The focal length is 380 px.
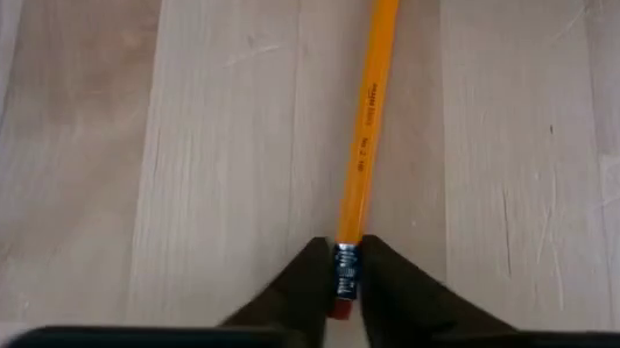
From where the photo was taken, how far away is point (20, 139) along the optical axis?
110mm

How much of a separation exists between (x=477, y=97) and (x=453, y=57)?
1.4 centimetres

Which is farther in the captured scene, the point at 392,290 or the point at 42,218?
the point at 42,218

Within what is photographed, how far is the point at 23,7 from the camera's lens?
11.8 cm

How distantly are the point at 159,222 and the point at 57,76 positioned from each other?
5.6 centimetres

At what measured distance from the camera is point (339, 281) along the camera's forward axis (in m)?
0.094

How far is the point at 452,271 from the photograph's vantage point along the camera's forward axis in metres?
0.100

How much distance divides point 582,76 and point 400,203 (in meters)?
0.066

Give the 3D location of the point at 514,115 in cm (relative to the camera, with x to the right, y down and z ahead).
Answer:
(5.8, -1.7, 10.8)

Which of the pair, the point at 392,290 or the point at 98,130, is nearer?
the point at 392,290

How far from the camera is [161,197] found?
4.16 inches

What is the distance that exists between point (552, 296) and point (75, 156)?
5.44 inches

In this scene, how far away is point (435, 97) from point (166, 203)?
0.270ft

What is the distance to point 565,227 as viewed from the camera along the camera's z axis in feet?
0.333

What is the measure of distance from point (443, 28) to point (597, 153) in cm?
5.6

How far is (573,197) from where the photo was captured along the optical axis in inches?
4.06

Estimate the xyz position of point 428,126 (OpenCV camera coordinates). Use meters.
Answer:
(0.034, -0.014, 0.108)

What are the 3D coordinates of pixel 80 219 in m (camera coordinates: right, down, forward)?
(-0.065, 0.013, 0.105)

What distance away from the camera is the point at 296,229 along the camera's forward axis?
0.103 metres

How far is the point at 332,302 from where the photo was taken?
93 millimetres

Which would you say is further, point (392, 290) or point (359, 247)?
point (359, 247)
